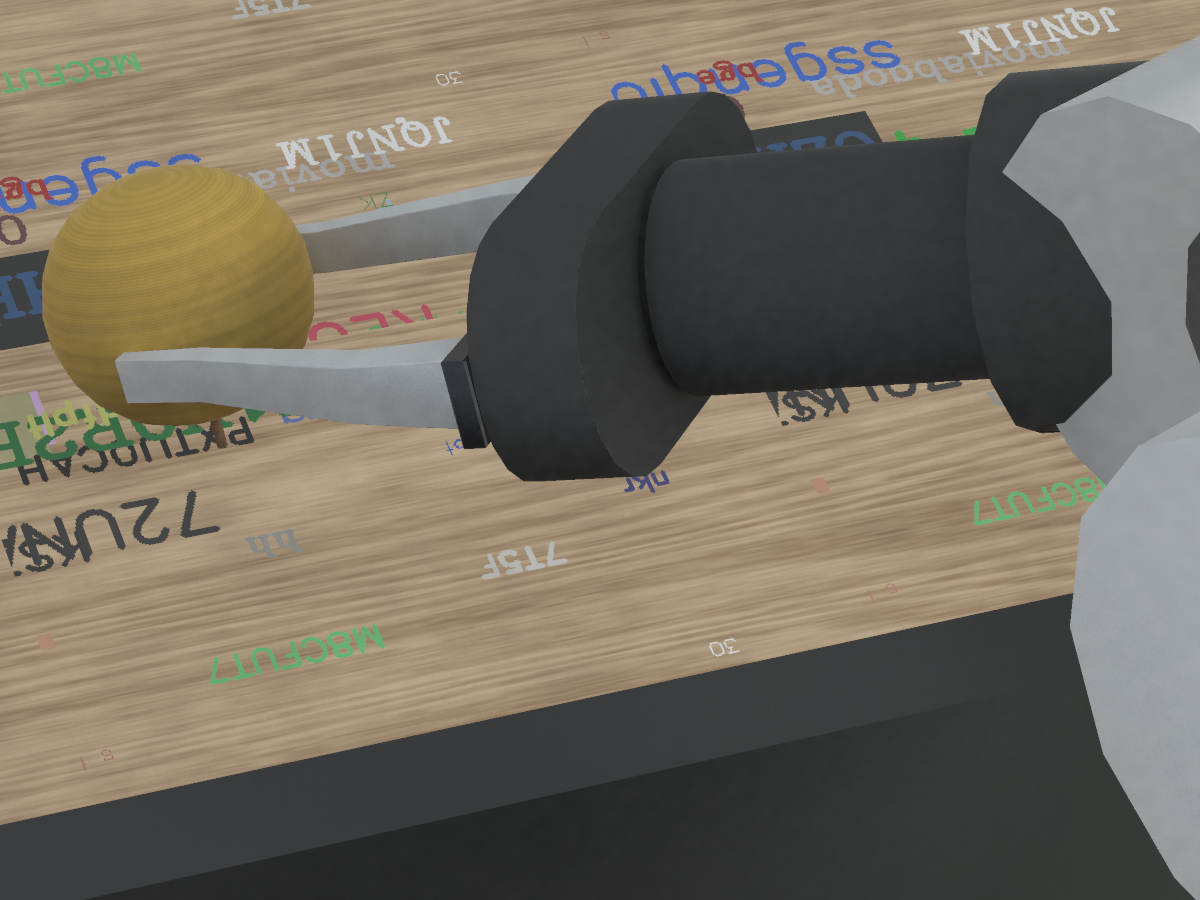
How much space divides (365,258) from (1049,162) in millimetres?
207

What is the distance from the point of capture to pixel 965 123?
86.71 inches

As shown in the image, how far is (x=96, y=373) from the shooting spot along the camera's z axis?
0.954 metres

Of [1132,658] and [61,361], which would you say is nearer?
[1132,658]

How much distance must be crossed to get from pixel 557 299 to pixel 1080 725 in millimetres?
139

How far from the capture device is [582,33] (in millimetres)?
2206

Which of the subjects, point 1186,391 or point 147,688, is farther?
point 147,688

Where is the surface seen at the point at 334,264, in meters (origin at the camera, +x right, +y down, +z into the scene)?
(-0.063, -0.044, 0.993)

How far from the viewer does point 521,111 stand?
2161 millimetres

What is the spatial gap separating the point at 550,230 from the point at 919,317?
8.0 cm

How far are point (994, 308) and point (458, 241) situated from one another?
174 millimetres

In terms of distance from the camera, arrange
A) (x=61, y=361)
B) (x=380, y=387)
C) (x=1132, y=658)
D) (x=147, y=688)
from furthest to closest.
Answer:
(x=147, y=688) > (x=61, y=361) > (x=380, y=387) > (x=1132, y=658)

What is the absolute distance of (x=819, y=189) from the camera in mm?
888

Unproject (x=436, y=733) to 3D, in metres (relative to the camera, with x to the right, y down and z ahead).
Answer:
(-0.031, 0.054, 0.806)

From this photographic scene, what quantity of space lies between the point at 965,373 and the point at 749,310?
47 mm

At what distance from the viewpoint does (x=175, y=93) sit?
2.134m

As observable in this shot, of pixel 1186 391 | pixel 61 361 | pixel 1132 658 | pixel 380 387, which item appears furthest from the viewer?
pixel 61 361

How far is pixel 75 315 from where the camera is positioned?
951 millimetres

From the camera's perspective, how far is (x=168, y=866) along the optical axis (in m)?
0.777

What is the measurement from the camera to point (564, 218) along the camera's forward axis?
890 mm

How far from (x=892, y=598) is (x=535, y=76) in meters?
0.370

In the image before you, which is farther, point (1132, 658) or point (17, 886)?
point (17, 886)

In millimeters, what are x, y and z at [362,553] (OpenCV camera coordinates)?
(-110, 48, 1954)
